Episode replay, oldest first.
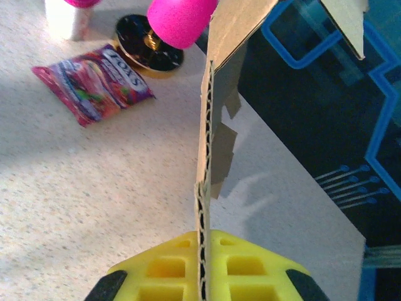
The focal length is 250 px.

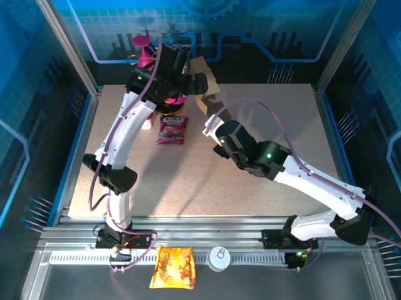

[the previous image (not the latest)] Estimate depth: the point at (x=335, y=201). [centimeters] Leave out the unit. 66.7
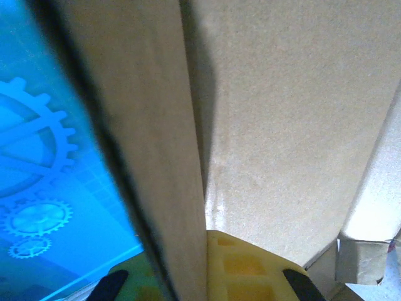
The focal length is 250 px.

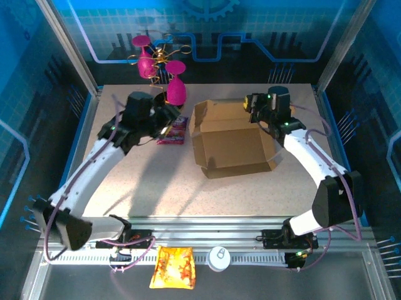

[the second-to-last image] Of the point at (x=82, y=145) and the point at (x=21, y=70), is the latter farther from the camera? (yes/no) No
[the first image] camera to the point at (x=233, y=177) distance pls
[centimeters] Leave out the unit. 51.4
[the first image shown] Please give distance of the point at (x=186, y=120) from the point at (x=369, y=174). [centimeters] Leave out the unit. 45.2
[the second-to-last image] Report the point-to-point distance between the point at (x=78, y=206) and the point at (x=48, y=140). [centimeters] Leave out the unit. 19.5
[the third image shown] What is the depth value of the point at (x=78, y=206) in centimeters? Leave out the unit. 54.6
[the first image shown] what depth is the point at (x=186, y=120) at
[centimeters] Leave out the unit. 51.0
